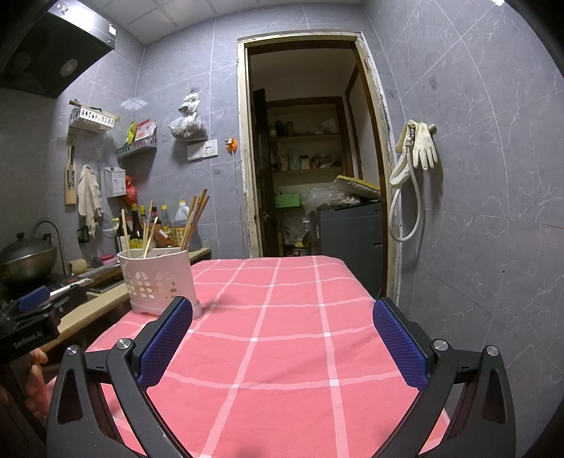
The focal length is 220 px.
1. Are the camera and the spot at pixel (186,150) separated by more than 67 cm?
yes
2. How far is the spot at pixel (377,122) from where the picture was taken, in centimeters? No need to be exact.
95
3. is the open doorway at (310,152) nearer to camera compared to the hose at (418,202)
no
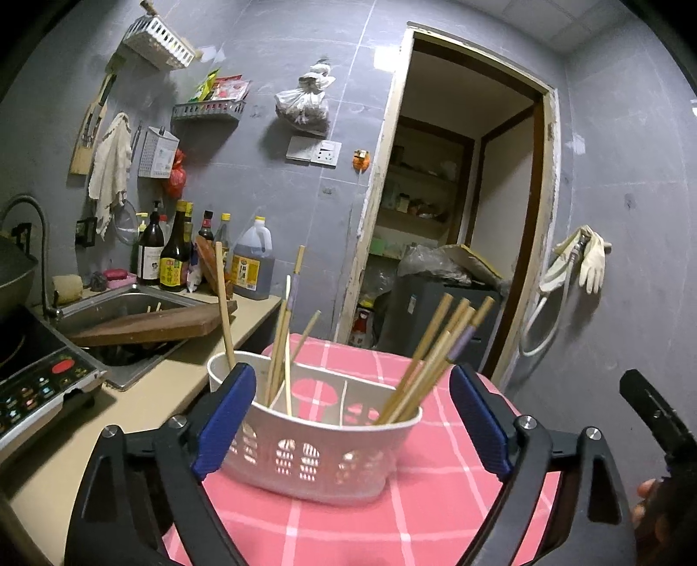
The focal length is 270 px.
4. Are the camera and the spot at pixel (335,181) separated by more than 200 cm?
no
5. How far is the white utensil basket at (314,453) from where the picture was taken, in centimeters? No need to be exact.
19
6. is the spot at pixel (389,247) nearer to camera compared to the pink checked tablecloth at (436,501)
no
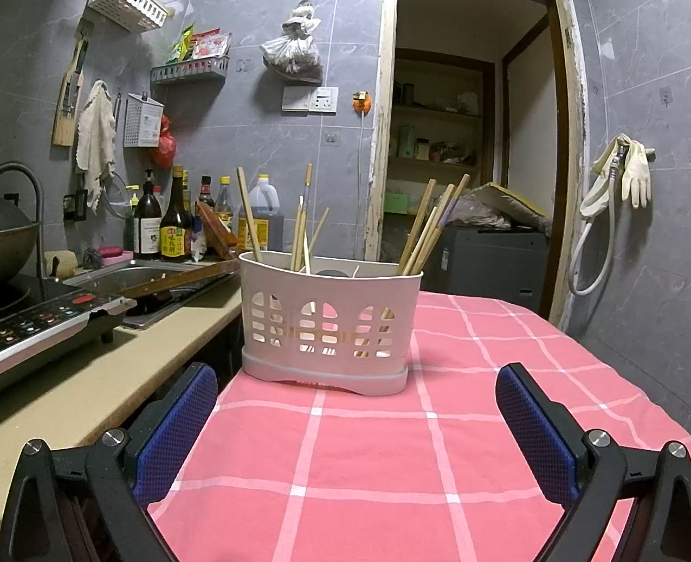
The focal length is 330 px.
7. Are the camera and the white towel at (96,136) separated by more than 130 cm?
no
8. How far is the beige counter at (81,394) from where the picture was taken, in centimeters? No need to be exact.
23
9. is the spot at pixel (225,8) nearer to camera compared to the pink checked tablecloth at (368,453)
no
